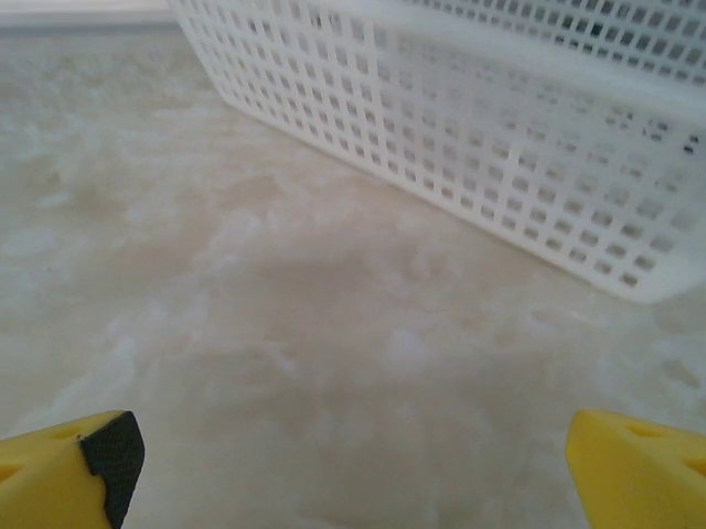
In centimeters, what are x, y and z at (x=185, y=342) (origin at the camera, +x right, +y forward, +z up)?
(-6.8, 17.7, -3.0)

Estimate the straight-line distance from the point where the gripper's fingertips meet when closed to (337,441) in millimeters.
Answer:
64

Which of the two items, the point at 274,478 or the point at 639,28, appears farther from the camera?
the point at 639,28

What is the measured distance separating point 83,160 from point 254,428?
0.20m

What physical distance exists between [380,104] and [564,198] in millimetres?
86

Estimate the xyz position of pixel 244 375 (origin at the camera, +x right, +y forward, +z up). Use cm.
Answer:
(-4.2, 16.8, -4.1)

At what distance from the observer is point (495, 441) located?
0.502ft

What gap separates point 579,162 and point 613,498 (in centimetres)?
10.7

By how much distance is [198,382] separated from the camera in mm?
165

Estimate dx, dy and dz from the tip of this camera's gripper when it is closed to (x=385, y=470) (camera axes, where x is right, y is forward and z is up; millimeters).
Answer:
(10, 53, -33)

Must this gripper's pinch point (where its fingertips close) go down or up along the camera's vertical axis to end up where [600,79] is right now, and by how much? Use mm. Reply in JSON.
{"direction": "up", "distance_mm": 84}

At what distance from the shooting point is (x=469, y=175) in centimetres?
19.0

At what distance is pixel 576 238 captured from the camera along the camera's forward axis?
0.18 metres

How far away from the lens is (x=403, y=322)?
7.27 inches

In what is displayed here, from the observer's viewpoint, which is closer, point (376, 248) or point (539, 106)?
point (539, 106)

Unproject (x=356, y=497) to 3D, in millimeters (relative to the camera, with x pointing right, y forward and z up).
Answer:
(1, 141, -75)

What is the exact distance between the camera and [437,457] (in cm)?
14.9

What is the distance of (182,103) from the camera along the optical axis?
0.29 m

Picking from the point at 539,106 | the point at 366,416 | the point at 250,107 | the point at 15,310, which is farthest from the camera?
the point at 250,107

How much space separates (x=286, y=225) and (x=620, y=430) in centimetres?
17.2

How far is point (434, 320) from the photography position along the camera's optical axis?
18.6 centimetres

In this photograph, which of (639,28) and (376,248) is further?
(639,28)

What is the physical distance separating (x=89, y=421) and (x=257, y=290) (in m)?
0.11

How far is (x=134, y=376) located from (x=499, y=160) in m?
0.17

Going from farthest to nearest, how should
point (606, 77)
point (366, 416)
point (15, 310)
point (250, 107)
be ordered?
point (250, 107) → point (15, 310) → point (366, 416) → point (606, 77)

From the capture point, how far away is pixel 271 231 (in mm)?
218

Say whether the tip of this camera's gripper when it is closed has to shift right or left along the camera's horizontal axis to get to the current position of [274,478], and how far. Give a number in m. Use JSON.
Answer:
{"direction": "left", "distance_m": 0.027}
